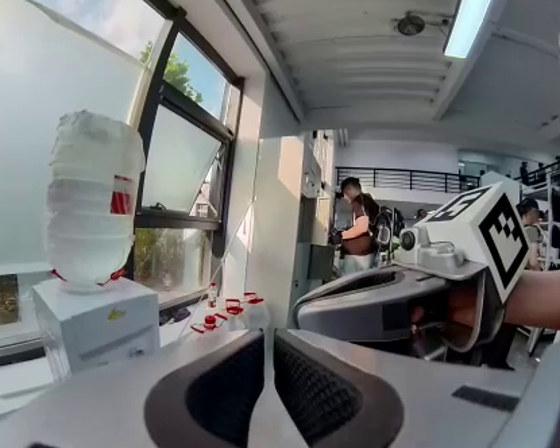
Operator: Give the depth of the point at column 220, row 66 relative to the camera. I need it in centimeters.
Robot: About 158.7 centimeters from the camera.
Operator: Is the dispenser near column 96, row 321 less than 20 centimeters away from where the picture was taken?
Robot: nope
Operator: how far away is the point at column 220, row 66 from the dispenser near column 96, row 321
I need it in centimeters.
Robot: I get 210.9 centimeters.
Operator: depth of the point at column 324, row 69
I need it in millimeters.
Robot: About 1936 millimeters from the camera.
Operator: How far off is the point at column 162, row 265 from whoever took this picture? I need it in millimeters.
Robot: Roughly 1472 millimeters from the viewpoint.
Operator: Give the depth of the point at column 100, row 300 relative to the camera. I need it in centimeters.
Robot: It's roughly 39.0 centimeters from the lens.
